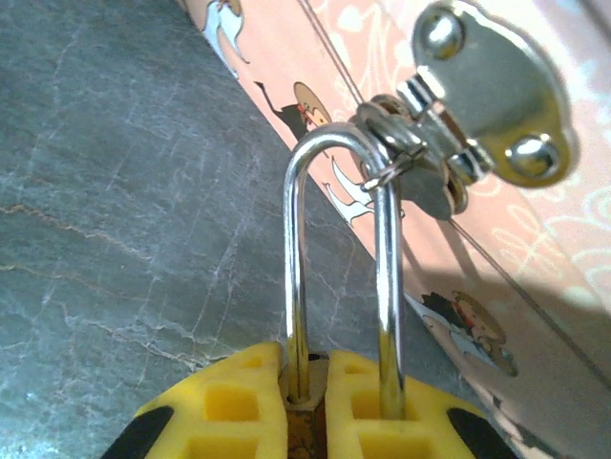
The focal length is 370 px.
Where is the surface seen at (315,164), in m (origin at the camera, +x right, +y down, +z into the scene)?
(0.002, -0.017, 0.104)

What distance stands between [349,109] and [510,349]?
0.203ft

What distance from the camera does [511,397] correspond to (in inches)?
3.75

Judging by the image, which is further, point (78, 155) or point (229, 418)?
point (78, 155)

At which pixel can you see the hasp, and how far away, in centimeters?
(487, 105), 4.5 centimeters

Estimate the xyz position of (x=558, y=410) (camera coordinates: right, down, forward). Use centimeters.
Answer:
(5.3, 4.0, 7.9)

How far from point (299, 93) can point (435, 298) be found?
61 mm

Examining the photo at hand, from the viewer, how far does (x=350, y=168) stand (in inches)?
3.43

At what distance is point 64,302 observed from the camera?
0.10 metres

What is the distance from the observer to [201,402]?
0.07 meters

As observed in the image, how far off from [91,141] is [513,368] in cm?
12.2

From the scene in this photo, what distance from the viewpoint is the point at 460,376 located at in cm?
11.5

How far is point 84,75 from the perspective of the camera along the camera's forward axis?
104 mm

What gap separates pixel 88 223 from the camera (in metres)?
0.10

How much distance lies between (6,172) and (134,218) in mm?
34

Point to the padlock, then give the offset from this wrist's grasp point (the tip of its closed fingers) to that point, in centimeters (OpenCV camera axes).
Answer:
(387, 287), offset (1.2, -2.5, -3.4)

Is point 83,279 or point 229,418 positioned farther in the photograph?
point 83,279

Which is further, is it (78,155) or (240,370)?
(78,155)

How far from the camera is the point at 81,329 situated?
9.6 cm
